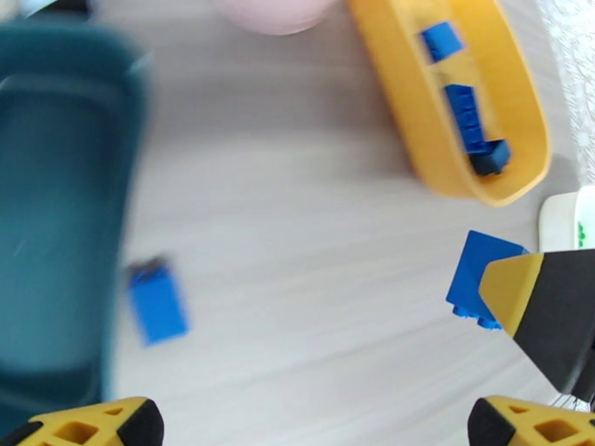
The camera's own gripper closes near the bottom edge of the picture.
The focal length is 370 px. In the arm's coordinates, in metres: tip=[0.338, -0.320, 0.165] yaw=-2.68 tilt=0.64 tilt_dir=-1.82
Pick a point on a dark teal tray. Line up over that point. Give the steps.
Dark teal tray: pixel (47, 91)
Going straight down, the gripper lands at: (203, 326)
Error right in the picture ≈ -0.117 m
Error up in the picture ≈ 0.152 m
Picture right, in the arm's axes = (cos(yaw), sin(yaw)) = (cos(-2.68), sin(-2.68)) = (-0.895, -0.445)
Picture up, in the arm's axes = (-sin(yaw), cos(yaw)) = (0.445, -0.895)
Move = error right × picture right + error up × picture up = -0.117 × (-0.895, -0.445) + 0.152 × (0.445, -0.895) = (0.172, -0.084) m
Target = tip + move = (0.338, -0.320) + (0.172, -0.084) = (0.510, -0.404) m
Length of the move = √(0.172² + (-0.084)²) = 0.191 m
Lined up to begin with (within 0.02 m)? 0.191 ≥ 0.02, so no
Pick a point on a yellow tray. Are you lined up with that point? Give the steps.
Yellow tray: pixel (490, 64)
Going straight down, the gripper lands at: (203, 326)
Error right in the picture ≈ 0.260 m
Error up in the picture ≈ 0.242 m
Picture right, in the arm's axes = (cos(yaw), sin(yaw)) = (cos(-2.68), sin(-2.68)) = (-0.895, -0.445)
Picture up, in the arm's axes = (-sin(yaw), cos(yaw)) = (0.445, -0.895)
Move = error right × picture right + error up × picture up = 0.260 × (-0.895, -0.445) + 0.242 × (0.445, -0.895) = (-0.125, -0.332) m
Target = tip + move = (0.338, -0.320) + (-0.125, -0.332) = (0.213, -0.652) m
Length of the move = √((-0.125)² + (-0.332)²) = 0.355 m
Lined up (within 0.02 m)? 0.355 ≥ 0.02, so no
